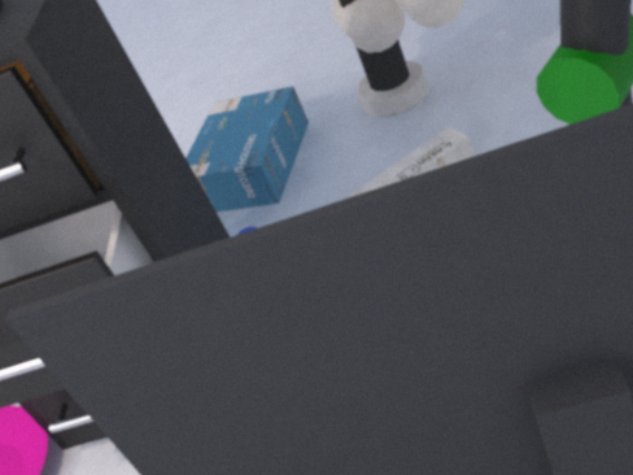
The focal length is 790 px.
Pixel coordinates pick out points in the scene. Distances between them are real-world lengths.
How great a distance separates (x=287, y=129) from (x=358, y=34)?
192 mm

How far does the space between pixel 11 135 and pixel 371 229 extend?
16.52 inches

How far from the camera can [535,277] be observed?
0.443 m

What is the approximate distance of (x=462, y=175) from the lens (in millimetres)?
397

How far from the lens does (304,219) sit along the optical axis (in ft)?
1.340

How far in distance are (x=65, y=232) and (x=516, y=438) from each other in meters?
0.614

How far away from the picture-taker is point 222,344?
461 millimetres

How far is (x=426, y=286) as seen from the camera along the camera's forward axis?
0.442 m

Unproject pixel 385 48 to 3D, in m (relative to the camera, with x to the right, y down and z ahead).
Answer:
(0.108, -0.293, 1.230)

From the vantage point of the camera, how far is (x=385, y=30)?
1.213 meters

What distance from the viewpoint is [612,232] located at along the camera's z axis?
427 millimetres

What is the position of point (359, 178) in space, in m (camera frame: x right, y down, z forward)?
(0.066, -0.090, 1.203)

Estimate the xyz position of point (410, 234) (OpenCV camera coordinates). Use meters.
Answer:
(0.049, -0.002, 0.418)

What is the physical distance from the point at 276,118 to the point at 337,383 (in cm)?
83.0

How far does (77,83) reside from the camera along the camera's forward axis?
28.62 inches

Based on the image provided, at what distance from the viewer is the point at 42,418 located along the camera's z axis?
95.7 centimetres
